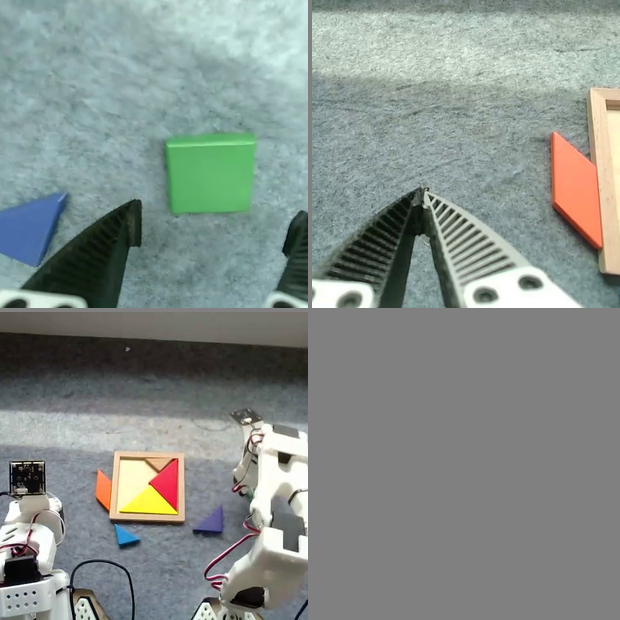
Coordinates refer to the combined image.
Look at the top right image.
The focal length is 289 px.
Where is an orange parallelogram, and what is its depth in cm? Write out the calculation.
Position in the image: (576, 189)
Endpoints: (551, 192), (597, 188)
Apparent span = √((597 − 551)² + (192 − 188)²) = 46 px
Real span ≈ 2.7 cm
Distance = focal length × real span ÷ apparent span = 289 × 2.7 ÷ 46 = 17.0 cm
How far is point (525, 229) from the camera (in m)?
0.17
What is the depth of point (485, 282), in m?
0.07
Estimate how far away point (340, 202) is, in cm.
19.3
